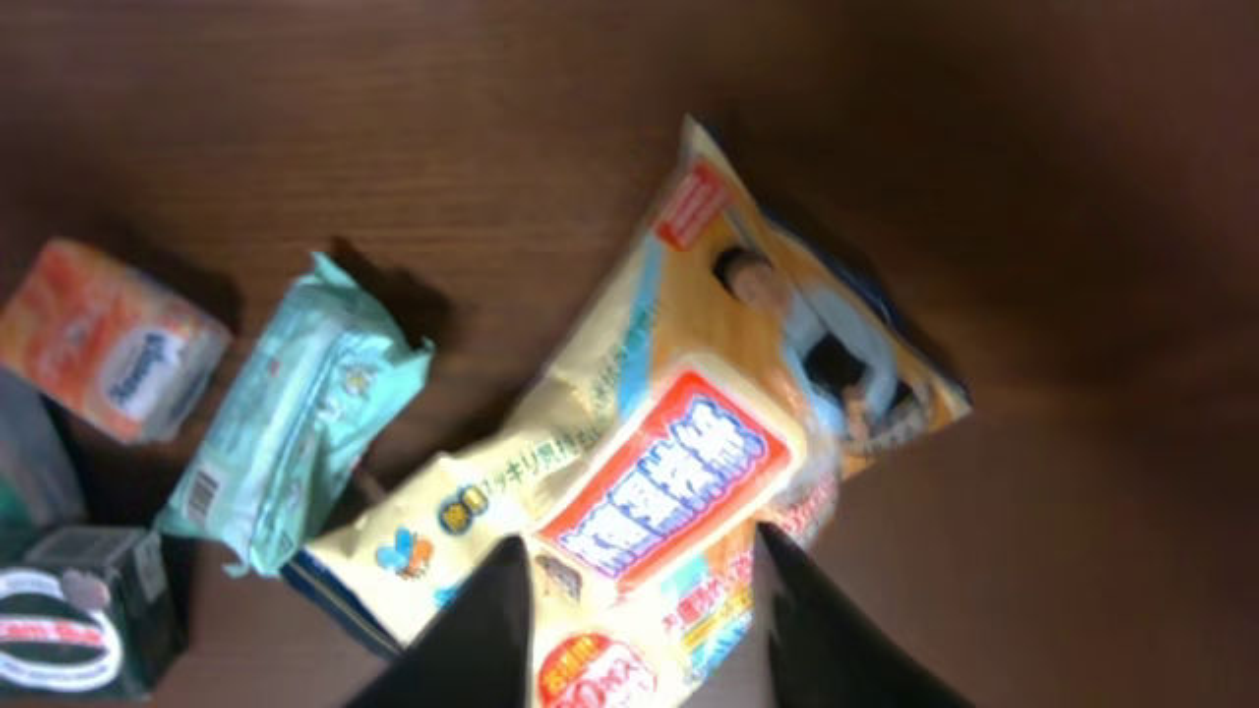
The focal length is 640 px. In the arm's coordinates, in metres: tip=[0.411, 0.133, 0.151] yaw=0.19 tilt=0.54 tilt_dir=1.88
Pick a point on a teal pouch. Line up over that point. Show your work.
Teal pouch: at (335, 374)
Where the gripper would land: (648, 500)
Gap right in the image ≈ -0.112 m
Gap up in the image ≈ 0.040 m
Image right, in the arm's axes = (cos(yaw), sin(yaw)) = (cos(0.19), sin(0.19)) = (0.982, 0.189)
Image up, in the arm's axes = (-sin(yaw), cos(yaw)) = (-0.189, 0.982)
Move = gap right · image right + gap up · image up = -0.112 · (0.982, 0.189) + 0.040 · (-0.189, 0.982) = (-0.118, 0.018) m
Target = tip + move = (0.411, 0.133) + (-0.118, 0.018) = (0.293, 0.151) m
Length of the move = √((-0.118)² + 0.018²) = 0.119 m
Already lined up (within 0.02 m)? 0.119 ≥ 0.02, so no
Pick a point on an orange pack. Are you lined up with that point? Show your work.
Orange pack: at (111, 343)
Where the gripper would land: (648, 500)
Gap right in the image ≈ -0.205 m
Gap up in the image ≈ 0.053 m
Image right, in the arm's axes = (cos(yaw), sin(yaw)) = (cos(0.19), sin(0.19)) = (0.982, 0.189)
Image up, in the arm's axes = (-sin(yaw), cos(yaw)) = (-0.189, 0.982)
Move = gap right · image right + gap up · image up = -0.205 · (0.982, 0.189) + 0.053 · (-0.189, 0.982) = (-0.211, 0.013) m
Target = tip + move = (0.411, 0.133) + (-0.211, 0.013) = (0.200, 0.146) m
Length of the move = √((-0.211)² + 0.013²) = 0.211 m
Lined up (within 0.02 m)? 0.211 ≥ 0.02, so no
